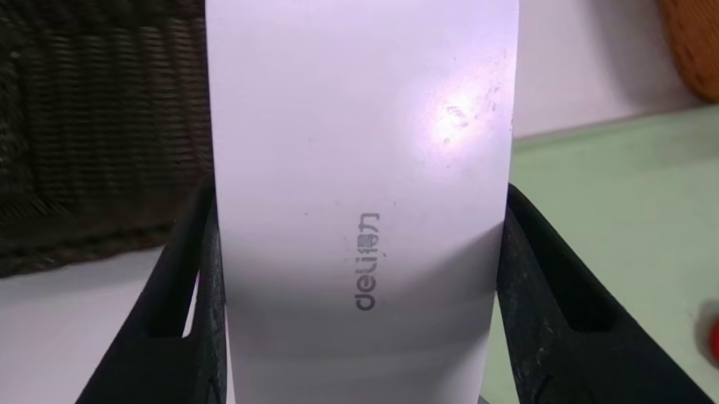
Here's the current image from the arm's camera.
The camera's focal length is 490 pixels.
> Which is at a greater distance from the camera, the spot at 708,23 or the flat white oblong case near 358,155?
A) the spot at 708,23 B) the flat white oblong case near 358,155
A)
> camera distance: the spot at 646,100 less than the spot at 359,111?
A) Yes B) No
B)
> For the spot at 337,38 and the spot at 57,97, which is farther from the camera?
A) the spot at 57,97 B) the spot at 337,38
A)
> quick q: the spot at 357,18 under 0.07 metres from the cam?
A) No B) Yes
A)
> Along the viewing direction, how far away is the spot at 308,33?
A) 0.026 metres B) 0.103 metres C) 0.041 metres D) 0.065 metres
B)
